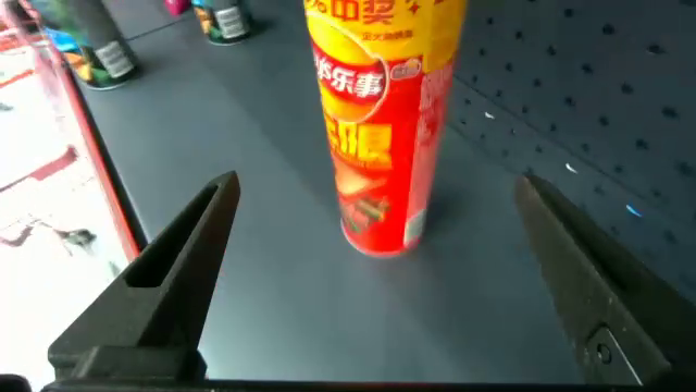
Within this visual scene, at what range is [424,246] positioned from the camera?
278mm

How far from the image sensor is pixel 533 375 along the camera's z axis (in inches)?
8.83

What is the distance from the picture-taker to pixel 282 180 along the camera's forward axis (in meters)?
0.322

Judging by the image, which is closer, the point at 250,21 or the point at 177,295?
the point at 177,295

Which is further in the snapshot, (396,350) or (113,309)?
(396,350)

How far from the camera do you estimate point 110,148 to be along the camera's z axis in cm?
35.8

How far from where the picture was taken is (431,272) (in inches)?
10.46

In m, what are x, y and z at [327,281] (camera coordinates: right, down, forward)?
(-0.016, 0.063, 0.265)

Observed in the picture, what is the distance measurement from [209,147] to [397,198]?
0.710 feet

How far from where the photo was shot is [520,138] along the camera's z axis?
0.921ft

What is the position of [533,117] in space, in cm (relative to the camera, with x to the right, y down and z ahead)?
(13.3, -5.7, 26.1)

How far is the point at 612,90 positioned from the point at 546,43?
1.91 inches

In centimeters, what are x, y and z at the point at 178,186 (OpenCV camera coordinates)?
(-15.3, -0.8, 32.2)

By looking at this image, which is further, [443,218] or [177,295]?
[443,218]

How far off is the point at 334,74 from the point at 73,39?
0.378 meters

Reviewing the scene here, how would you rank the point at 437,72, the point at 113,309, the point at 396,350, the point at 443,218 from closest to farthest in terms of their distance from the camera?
the point at 113,309
the point at 437,72
the point at 396,350
the point at 443,218

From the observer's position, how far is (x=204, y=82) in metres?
0.411

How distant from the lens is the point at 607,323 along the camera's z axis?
3.05 inches

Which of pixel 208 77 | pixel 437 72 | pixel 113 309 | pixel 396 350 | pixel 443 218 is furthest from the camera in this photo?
pixel 208 77

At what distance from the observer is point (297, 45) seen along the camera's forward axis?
1.459 feet

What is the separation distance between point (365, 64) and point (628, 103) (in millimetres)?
161

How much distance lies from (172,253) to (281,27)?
1.474 feet

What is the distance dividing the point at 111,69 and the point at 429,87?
405mm
